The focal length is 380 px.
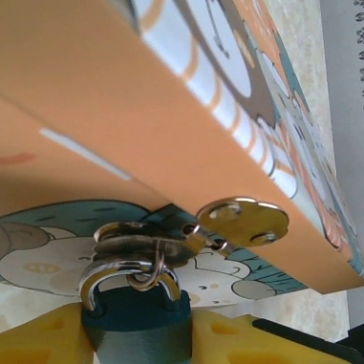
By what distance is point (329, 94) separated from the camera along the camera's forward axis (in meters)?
0.66

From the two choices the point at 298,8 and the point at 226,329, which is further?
the point at 298,8

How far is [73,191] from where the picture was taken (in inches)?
2.59

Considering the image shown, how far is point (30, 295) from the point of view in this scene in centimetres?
13.8

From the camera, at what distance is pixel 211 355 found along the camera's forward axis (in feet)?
0.23

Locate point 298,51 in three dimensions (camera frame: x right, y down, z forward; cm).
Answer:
(14.0, -15.7, 47.7)

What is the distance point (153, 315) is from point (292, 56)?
1.427 ft

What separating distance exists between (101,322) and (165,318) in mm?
14

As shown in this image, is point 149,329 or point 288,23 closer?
point 149,329

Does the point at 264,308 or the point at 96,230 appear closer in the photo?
the point at 96,230

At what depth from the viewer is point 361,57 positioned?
63.4 centimetres

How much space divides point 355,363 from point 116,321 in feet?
0.30

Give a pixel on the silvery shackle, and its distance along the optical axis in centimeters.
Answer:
[125, 270], 7.5 centimeters

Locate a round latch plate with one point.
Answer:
[243, 222]

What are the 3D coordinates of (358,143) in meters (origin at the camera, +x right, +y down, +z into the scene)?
(0.285, -0.062, 0.648)

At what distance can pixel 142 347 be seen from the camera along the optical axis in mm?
80

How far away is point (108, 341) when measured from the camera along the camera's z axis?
0.08 metres

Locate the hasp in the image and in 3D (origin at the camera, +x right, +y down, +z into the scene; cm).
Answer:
[143, 238], at (-0.8, 1.1, 7.6)

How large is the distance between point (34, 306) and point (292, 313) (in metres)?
0.32

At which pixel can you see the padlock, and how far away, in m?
(137, 327), 0.077 m

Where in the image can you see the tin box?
(28,83)

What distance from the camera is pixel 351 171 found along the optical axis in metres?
0.66
